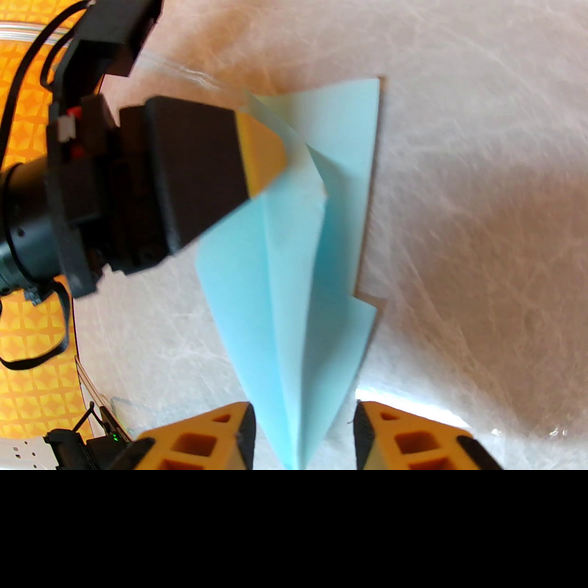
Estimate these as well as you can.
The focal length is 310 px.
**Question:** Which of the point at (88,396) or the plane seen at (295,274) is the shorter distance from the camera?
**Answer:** the plane seen at (295,274)

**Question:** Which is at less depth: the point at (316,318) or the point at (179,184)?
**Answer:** the point at (179,184)

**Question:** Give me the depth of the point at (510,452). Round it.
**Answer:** 8cm

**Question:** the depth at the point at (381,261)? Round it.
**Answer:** 12cm

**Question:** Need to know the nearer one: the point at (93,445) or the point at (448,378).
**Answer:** the point at (448,378)

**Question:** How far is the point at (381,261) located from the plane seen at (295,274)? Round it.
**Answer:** 4cm

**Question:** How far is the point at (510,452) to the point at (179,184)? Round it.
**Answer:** 17cm

